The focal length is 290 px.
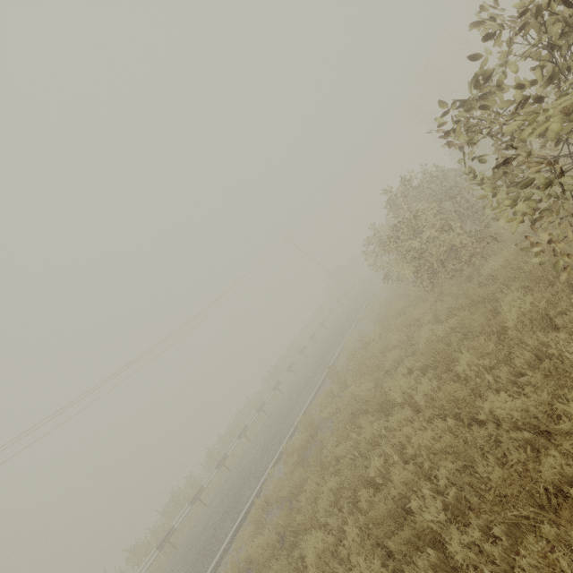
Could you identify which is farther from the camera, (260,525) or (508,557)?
(260,525)

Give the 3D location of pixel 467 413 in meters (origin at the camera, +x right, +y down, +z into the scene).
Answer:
(2.86, 2.00, 4.52)

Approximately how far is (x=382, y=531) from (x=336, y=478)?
6.57ft

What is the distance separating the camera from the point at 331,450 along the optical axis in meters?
7.03

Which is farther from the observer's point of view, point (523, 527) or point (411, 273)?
point (411, 273)

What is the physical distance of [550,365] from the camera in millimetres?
3395

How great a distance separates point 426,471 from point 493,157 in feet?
61.1

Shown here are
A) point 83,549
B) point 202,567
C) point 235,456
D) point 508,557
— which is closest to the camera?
point 508,557

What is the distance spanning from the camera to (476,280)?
766 cm

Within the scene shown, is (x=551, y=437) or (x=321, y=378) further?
(x=321, y=378)

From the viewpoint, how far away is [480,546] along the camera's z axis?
3059mm

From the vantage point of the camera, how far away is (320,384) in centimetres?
1359

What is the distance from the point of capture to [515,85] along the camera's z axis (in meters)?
3.44

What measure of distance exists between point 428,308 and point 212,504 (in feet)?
44.1

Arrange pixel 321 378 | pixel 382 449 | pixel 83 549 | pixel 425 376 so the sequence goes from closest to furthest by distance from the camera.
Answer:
pixel 382 449
pixel 425 376
pixel 321 378
pixel 83 549

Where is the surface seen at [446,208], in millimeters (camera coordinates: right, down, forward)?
(5225, -2561, 9367)

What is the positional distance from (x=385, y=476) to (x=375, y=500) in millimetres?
612

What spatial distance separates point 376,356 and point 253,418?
12792mm

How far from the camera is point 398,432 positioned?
4953 millimetres

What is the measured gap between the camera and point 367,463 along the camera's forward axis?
19.3ft

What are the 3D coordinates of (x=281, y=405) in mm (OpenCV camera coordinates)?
(-297, 7149, 17266)

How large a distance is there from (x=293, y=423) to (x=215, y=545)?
4.76 m
